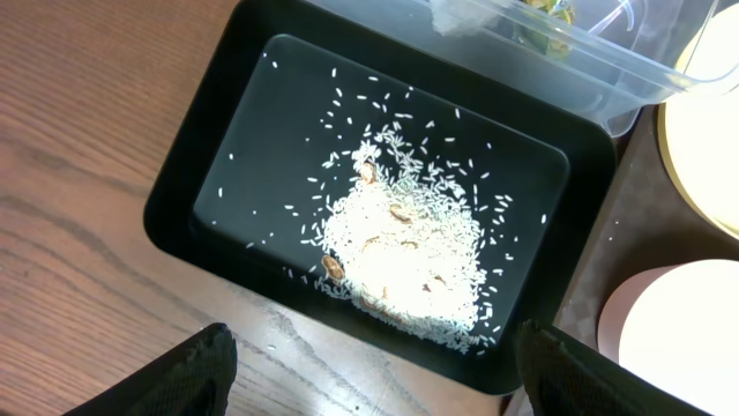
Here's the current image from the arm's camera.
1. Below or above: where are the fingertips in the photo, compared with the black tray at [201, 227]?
below
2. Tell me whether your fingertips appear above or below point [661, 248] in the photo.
below
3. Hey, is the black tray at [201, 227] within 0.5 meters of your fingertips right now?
yep
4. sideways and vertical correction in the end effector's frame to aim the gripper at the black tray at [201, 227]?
0.128 meters left; 0.064 meters down
